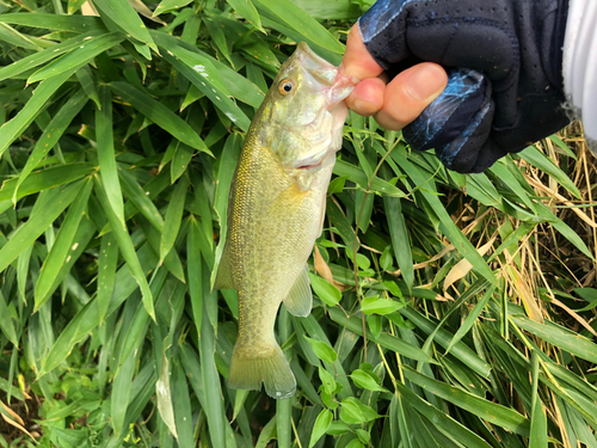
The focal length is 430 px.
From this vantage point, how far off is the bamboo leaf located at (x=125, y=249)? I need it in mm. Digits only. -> 236
